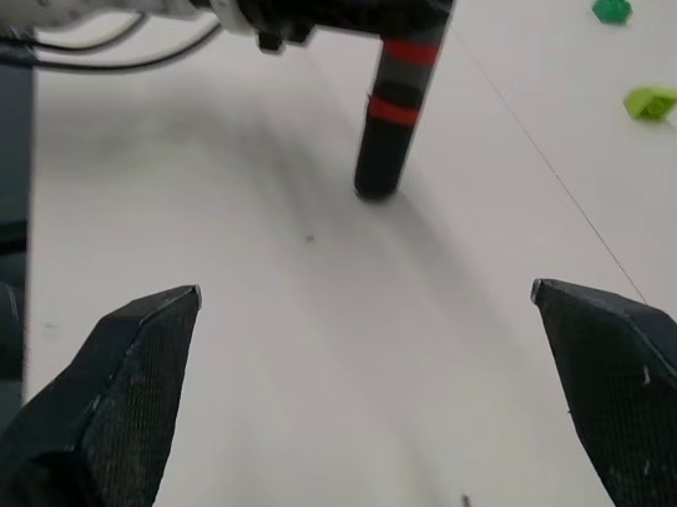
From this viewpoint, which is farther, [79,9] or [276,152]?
[276,152]

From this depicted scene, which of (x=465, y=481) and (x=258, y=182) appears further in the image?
(x=258, y=182)

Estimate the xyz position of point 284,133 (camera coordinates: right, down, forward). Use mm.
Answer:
(-38, -85, 353)

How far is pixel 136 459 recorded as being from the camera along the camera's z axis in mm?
67

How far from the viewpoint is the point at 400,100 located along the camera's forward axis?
0.888 feet

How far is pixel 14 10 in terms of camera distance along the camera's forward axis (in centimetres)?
24.4

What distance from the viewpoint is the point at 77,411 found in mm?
58

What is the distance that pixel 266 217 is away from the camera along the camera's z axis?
310mm

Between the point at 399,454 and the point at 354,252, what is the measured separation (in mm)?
121

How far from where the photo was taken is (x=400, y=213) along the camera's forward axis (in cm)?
33.5

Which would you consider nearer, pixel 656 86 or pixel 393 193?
pixel 393 193

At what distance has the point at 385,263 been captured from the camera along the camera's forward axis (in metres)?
0.31

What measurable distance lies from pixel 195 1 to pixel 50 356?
0.20 m

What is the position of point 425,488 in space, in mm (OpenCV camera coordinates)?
(41, 112, 234)

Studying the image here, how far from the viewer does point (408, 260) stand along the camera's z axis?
1.031 ft

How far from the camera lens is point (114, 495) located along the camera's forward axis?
61 mm

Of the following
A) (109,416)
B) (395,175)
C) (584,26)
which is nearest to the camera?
(109,416)

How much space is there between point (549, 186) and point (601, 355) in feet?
1.11

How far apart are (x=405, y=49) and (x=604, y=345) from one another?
0.20 metres

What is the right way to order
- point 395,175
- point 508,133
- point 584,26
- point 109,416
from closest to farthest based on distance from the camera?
point 109,416 → point 395,175 → point 508,133 → point 584,26

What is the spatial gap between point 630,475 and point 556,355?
0.03 m

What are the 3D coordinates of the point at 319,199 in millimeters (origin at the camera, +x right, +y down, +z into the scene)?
(-12, -35, 327)

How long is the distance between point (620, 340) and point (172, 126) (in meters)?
0.32
